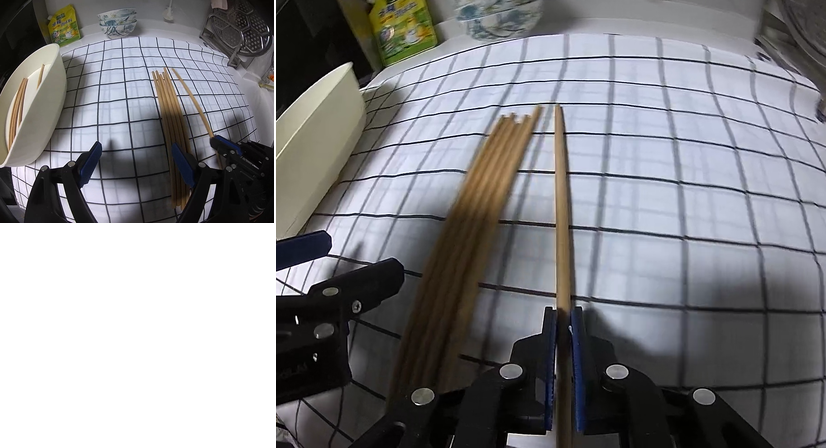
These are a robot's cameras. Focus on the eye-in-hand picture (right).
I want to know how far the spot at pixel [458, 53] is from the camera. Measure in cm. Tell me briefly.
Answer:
The spot at pixel [458, 53] sits 28.9 cm from the camera.
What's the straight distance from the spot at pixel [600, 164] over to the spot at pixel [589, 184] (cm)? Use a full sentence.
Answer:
The distance of the spot at pixel [600, 164] from the spot at pixel [589, 184] is about 1.7 cm.
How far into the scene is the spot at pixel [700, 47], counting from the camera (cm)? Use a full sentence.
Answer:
The spot at pixel [700, 47] has a depth from the camera of 20.2 cm.
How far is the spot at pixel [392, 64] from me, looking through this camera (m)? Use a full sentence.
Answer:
Relative to the camera, the spot at pixel [392, 64] sits at a depth of 0.410 m.
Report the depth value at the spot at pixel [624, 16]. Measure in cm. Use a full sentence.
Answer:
The spot at pixel [624, 16] has a depth from the camera of 33.5 cm.
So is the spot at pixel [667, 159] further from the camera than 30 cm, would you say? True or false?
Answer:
false
